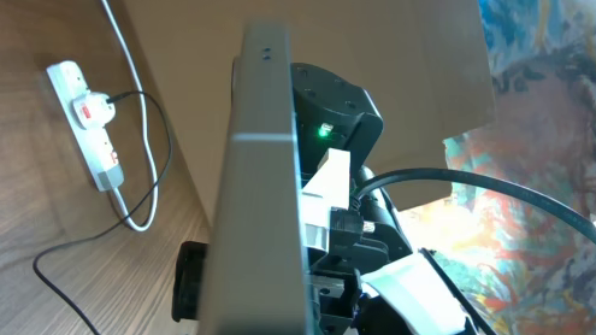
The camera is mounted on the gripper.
Would you say the point at (543, 291) sits under 20 ft away from the camera? (Y/N)
Answer:
Y.
Which lies at the greater depth: the point at (527, 71) or the point at (178, 124)?
Answer:
The point at (527, 71).
How far apart, point to point, are the point at (543, 291) and the point at (585, 272)? A rough figure will do.
Answer:
Approx. 1 ft.
Need depth of the point at (585, 272) from the camera. A rough figure will do.
Answer:
Approx. 9 ft.
